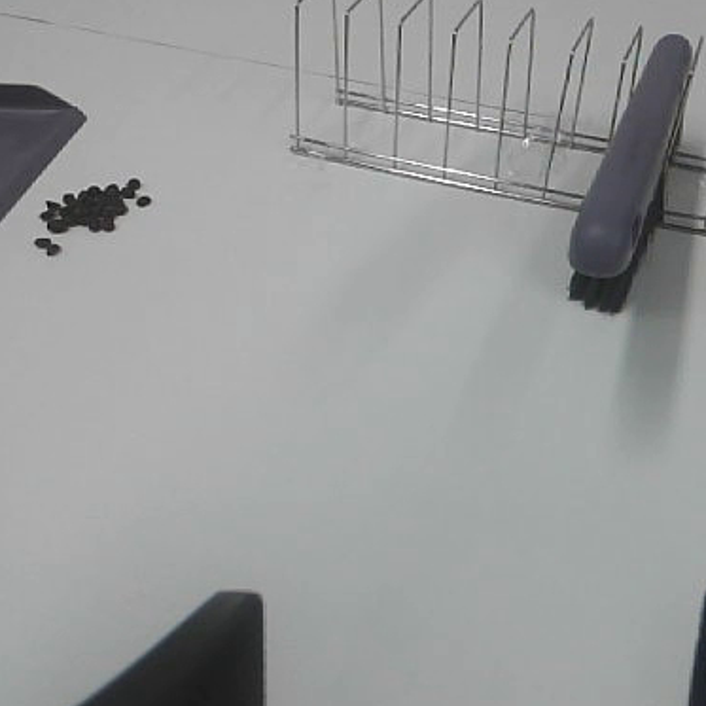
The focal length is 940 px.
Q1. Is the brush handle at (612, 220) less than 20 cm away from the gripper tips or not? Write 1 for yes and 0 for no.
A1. 0

